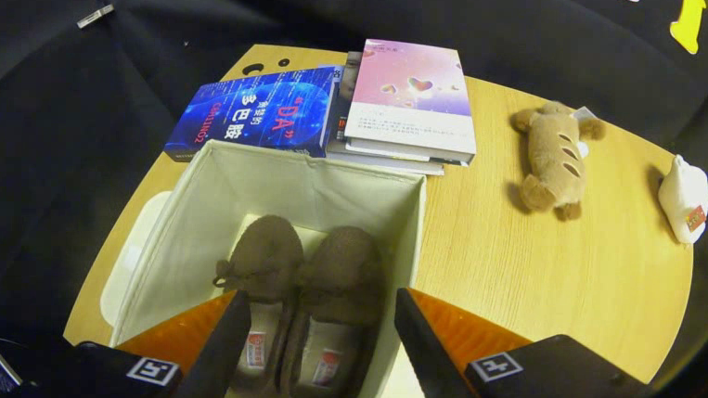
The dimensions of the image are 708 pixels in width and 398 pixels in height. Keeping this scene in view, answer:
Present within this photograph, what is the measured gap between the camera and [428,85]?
39.2cm

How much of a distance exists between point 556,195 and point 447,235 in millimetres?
168

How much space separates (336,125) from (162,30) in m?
0.652

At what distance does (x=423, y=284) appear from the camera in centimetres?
35.7

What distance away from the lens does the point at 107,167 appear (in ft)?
2.099

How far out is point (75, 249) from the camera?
1.933 ft

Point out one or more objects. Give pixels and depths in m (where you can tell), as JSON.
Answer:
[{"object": "brown plush animal", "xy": [555, 155], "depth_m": 0.370}, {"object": "blue book", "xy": [253, 113], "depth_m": 0.408}, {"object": "small white plush", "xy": [685, 199]}, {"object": "table", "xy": [541, 276], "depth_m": 0.350}, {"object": "cream fabric storage box", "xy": [170, 237], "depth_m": 0.217}]

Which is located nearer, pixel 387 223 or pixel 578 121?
pixel 387 223

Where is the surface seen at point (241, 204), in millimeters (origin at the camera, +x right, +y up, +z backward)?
(-126, -9, -328)

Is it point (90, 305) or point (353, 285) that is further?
point (90, 305)

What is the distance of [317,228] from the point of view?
0.360 m

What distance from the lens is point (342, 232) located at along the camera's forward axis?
12.45 inches

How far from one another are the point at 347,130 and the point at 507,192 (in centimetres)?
25.8

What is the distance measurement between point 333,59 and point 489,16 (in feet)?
1.114

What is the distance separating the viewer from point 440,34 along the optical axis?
51.3 centimetres

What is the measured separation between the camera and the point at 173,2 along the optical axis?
499 millimetres

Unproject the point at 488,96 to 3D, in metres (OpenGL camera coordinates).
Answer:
(0.264, 0.220, -0.516)

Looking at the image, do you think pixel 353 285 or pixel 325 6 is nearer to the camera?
pixel 353 285
